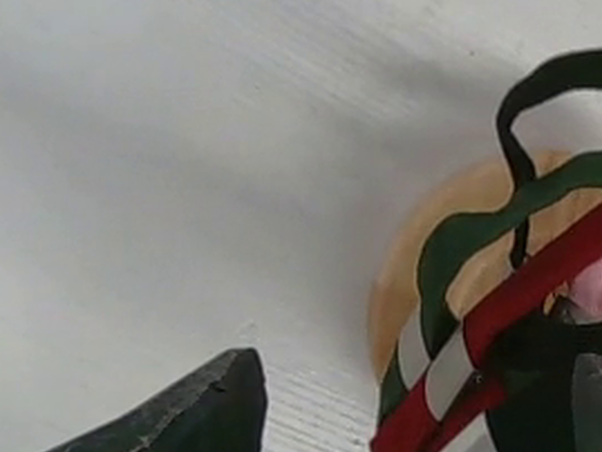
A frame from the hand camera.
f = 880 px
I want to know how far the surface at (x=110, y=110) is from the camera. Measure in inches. About 14.6in
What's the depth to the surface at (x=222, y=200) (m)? About 0.377m
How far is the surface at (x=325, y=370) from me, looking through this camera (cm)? About 39.0cm
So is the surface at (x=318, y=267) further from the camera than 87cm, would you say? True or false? False
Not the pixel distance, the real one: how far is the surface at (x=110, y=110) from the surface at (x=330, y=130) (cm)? About 8.8cm
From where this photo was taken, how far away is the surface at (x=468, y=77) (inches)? About 14.8in
